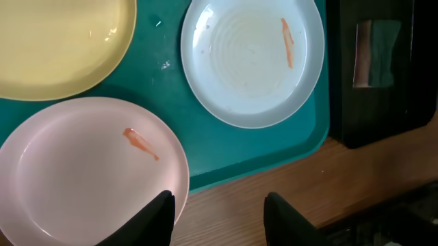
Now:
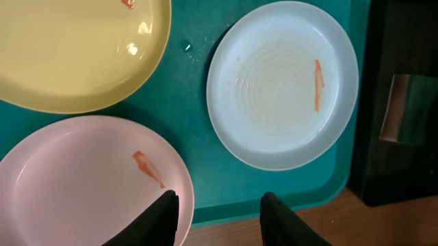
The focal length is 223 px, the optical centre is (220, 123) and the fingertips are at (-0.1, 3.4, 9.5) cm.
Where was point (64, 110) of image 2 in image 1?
[49, 96]
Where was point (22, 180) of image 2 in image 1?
[23, 165]
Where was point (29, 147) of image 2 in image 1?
[24, 135]
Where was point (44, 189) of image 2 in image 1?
[45, 173]
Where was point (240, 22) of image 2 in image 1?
out of view
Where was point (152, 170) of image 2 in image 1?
[145, 144]
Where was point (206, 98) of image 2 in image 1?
[183, 69]
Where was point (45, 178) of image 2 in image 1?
[45, 163]
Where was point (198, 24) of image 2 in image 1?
out of view
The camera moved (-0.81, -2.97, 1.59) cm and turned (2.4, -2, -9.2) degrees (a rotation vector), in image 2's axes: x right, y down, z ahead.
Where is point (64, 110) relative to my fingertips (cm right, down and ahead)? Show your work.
Match in image 1: (49, 96)
Lens distortion: small
Corrected for the turn = (49, 96) rotated by (-2.4, 2, 9.2) degrees = (68, 80)
Parallax in y = 80 − 110 = -30 px
Pixels from centre = 80 − 123 = -43 px
Depth = (focal length × move down − pixels from centre × move ahead) ÷ parallax = (223 × (-2.97) − (-43) × 1.59) ÷ (-30) = (-662.31 − (-68.37)) ÷ (-30) = -593.94 ÷ (-30) = 19.8 cm
Right of the camera ≈ -14.0 cm
Down from the camera ≈ -1.2 cm
Offset = (right, down, depth) − fingertips = (-14.0, -1.2, 19.8) − (-0.1, 3.4, 9.5) = (-13.9, -4.6, 10.3) cm
Between the fingers? no
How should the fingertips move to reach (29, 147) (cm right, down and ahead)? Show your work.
Match in image 1: (24, 135)
Lens distortion: small
Corrected for the turn = (24, 135) rotated by (-2.4, 2, 9.2) degrees = (37, 114)
Parallax in y = 114 − 147 = -33 px
Pixels from centre = 114 − 123 = -9 px
Depth = (focal length × move down − pixels from centre × move ahead) ÷ parallax = (223 × (-2.97) − (-9) × 1.59) ÷ (-33) = (-662.31 − (-14.31)) ÷ (-33) = -648 ÷ (-33) = 19.6 cm
Right of the camera ≈ -17.0 cm
Down from the camera ≈ 2.1 cm
Offset = (right, down, depth) − fingertips = (-17.0, 2.1, 19.6) − (-0.1, 3.4, 9.5) = (-16.9, -1.3, 10.1) cm
Between the fingers? no
